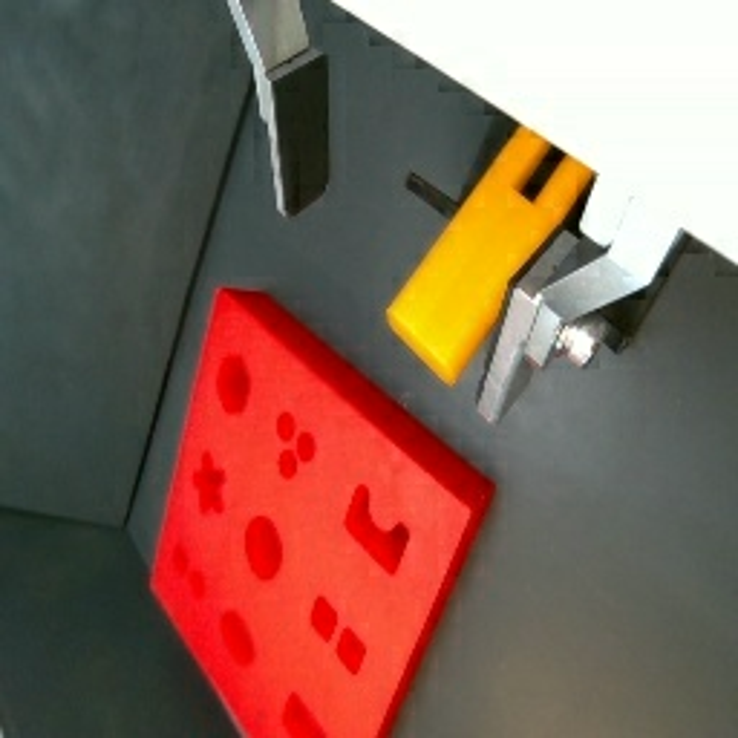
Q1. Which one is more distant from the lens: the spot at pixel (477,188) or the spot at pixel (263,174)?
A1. the spot at pixel (263,174)

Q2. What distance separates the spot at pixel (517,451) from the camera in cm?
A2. 28.4 cm

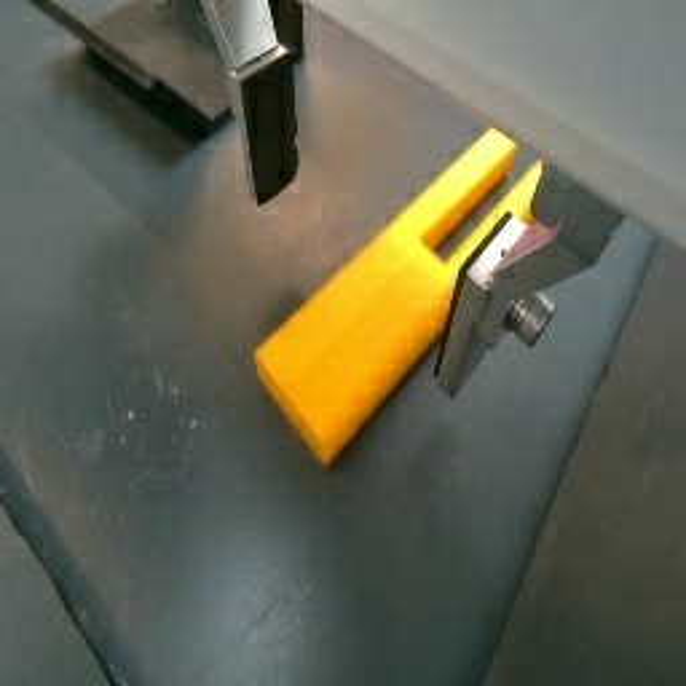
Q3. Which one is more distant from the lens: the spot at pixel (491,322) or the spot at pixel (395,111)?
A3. the spot at pixel (395,111)

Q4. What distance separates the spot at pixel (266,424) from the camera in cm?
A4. 15.4 cm

